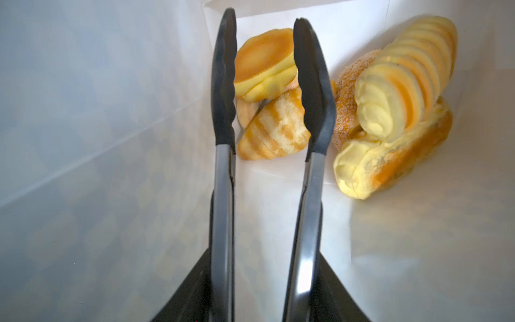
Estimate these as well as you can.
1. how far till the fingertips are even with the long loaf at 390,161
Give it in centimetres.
~10.0 cm
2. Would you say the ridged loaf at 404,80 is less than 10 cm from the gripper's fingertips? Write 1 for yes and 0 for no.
0
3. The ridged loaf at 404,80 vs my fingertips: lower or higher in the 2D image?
higher
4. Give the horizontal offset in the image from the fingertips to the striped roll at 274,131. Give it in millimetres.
20 mm right
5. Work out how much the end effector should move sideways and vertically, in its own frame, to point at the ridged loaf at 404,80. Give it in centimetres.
12.6 cm right; 7.2 cm up
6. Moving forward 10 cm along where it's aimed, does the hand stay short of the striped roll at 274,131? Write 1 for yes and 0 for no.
1
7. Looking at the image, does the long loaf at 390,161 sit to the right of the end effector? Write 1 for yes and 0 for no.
1
